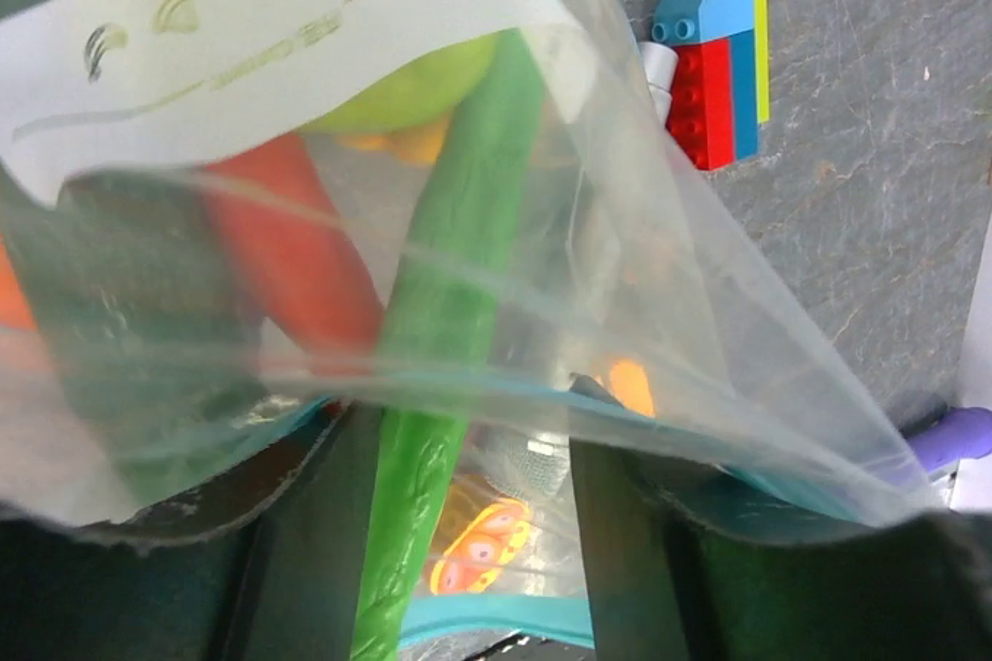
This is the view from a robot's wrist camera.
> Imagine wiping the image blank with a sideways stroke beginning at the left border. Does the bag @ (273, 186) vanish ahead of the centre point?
yes
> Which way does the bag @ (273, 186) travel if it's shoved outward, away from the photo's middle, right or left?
left
